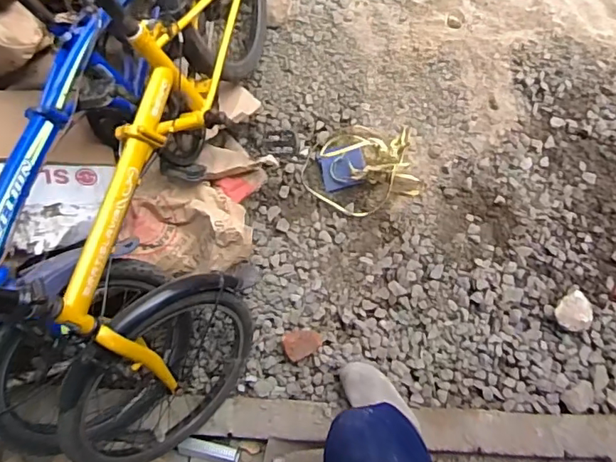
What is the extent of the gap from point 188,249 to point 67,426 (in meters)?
0.481

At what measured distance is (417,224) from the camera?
56.32 inches

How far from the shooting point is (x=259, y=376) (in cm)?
136.3

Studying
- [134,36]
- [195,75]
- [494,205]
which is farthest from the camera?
[494,205]

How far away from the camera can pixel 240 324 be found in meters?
1.269

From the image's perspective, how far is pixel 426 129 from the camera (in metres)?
1.477

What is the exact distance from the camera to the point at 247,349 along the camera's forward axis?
134.9 centimetres

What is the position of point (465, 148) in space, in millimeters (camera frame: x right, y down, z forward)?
(445, -232, 1469)

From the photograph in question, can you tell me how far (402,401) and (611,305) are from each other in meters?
0.622

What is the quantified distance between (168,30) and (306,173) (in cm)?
55.9

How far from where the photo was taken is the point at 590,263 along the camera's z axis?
1.409 metres

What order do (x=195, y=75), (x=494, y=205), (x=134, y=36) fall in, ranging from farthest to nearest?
1. (x=494, y=205)
2. (x=195, y=75)
3. (x=134, y=36)

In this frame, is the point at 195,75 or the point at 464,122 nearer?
the point at 195,75

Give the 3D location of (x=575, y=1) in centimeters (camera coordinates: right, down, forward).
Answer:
(77.1, -66.4, 150.2)

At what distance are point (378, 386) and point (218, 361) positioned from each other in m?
0.428

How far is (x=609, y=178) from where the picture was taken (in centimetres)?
148.2

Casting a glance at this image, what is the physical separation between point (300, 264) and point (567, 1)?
1.077 meters

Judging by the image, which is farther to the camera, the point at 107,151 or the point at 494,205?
the point at 494,205

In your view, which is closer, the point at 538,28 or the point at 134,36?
the point at 134,36

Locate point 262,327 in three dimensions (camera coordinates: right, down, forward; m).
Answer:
(-0.121, 0.254, 1.372)

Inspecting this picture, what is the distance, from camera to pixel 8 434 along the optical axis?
1.059m

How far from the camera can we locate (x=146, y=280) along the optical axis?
120.4 cm

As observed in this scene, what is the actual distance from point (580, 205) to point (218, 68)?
104.4 centimetres
